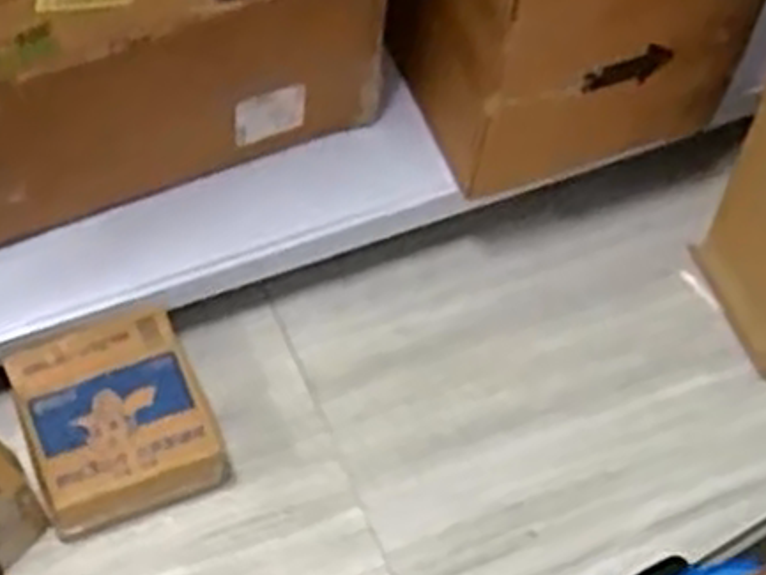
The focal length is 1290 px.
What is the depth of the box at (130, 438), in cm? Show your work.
Edges: (80, 325), (148, 512)
Real size ≈ 23.2 cm
Apparent size = √((148 - 80)² + (512 - 325)²) = 199 px
Depth = focal length × real size / apparent size = 1290 × 23.2 / 199 = 150.4 cm
